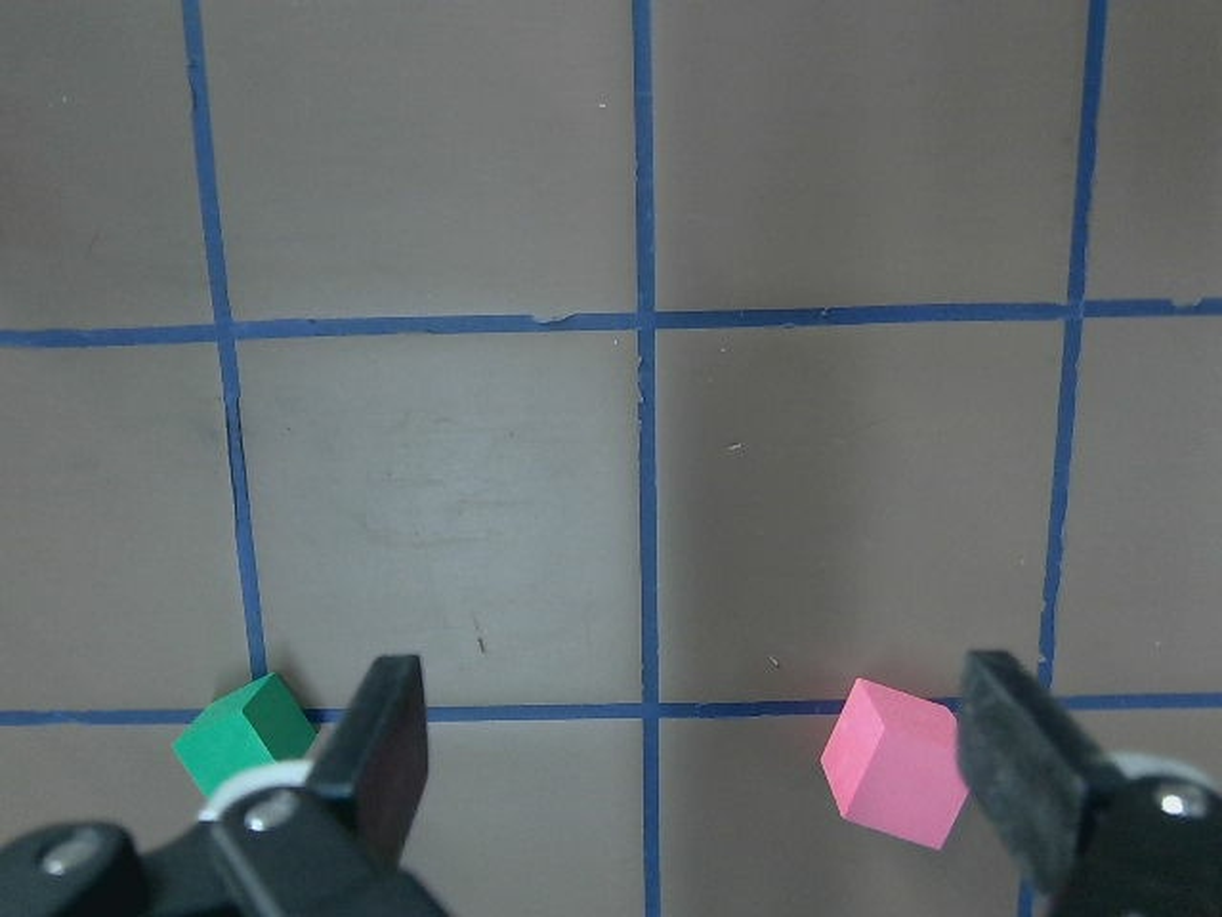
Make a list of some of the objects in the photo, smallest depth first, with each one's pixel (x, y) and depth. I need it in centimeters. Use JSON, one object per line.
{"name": "pink cube", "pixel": [888, 761], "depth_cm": 48.2}
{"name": "green cube", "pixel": [260, 723], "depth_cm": 50.6}

